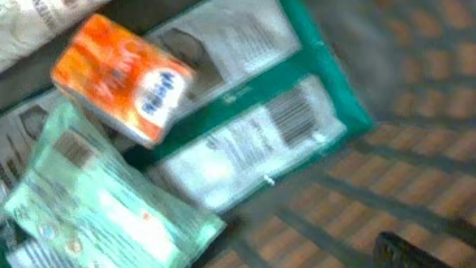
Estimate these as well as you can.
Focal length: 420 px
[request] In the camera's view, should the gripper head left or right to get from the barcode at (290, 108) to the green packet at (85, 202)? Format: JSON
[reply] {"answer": "left"}
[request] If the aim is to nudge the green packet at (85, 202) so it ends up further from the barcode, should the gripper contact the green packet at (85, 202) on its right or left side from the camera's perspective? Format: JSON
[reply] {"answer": "right"}
